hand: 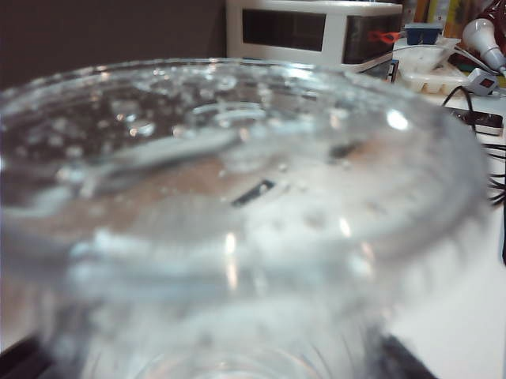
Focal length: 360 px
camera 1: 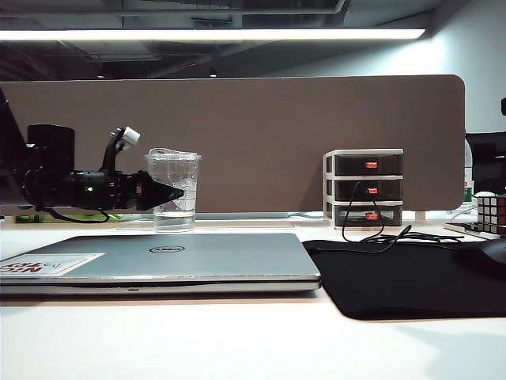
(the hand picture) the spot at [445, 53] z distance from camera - 0.719m
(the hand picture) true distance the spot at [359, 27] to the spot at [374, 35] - 0.037m
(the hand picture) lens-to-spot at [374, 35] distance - 0.360m
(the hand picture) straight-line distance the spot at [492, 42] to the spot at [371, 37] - 0.579m
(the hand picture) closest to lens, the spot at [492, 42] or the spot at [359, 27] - the spot at [359, 27]
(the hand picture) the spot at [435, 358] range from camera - 0.191m
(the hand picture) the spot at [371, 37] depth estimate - 0.355m
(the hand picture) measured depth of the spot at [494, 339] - 0.201m
